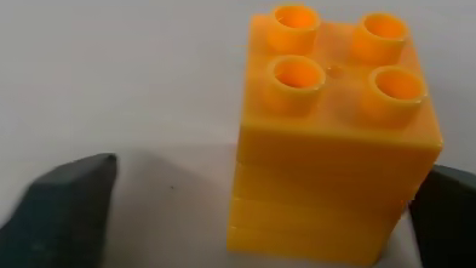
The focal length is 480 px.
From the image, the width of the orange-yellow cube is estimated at 3 cm.
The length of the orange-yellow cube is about 5 cm.
